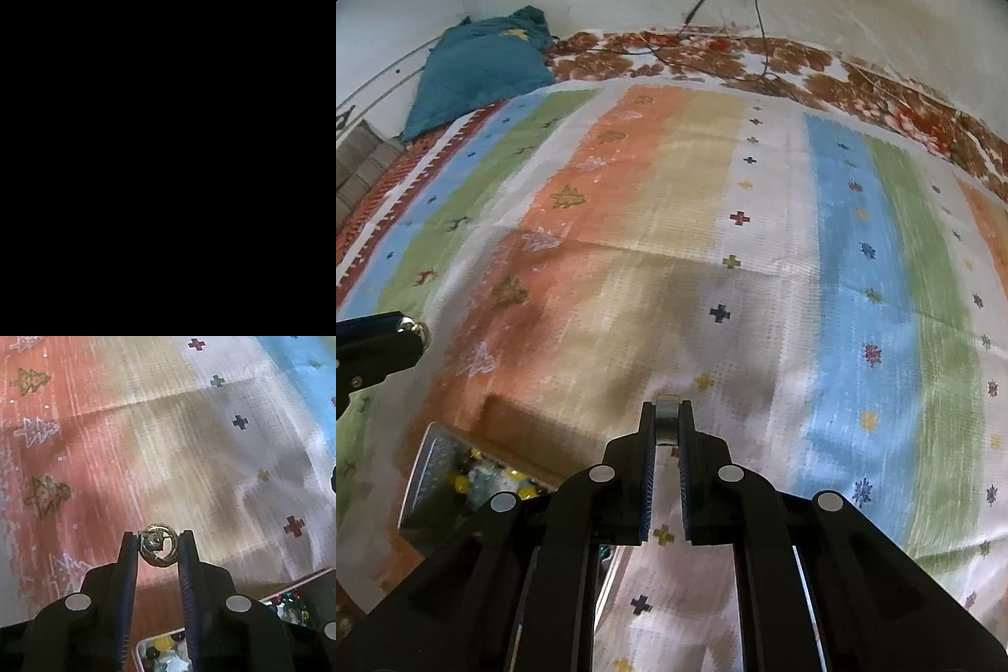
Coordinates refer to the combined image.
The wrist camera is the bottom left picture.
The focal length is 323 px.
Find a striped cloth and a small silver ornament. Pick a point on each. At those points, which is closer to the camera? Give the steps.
Striped cloth: pixel (99, 370), depth ≈ 32.7 cm
Small silver ornament: pixel (160, 544), depth ≈ 12.3 cm
Depths: 12.3 < 32.7
Closer to the camera: small silver ornament
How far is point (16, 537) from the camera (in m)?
0.234
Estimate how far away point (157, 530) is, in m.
0.123
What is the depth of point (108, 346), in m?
0.345
